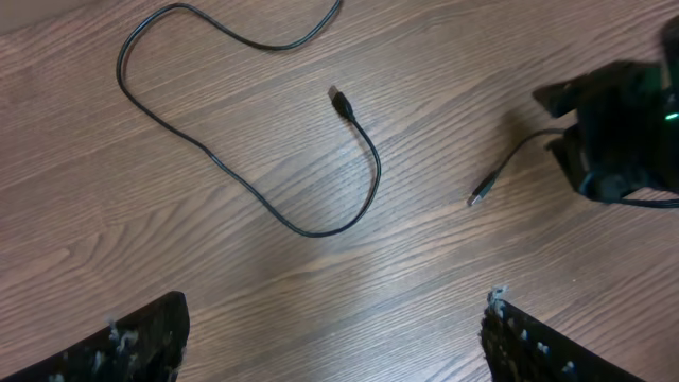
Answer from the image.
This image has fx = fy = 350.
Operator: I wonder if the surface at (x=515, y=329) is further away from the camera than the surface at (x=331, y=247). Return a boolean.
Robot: False
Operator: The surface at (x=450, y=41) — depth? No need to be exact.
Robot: About 414 mm.
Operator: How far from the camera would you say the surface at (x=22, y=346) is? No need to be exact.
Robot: The camera is 372 mm from the surface at (x=22, y=346).
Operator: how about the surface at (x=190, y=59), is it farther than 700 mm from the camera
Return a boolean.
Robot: False
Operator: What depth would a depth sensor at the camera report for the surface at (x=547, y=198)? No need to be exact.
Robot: Depth: 405 mm.
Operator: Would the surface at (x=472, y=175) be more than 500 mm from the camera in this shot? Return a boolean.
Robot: False
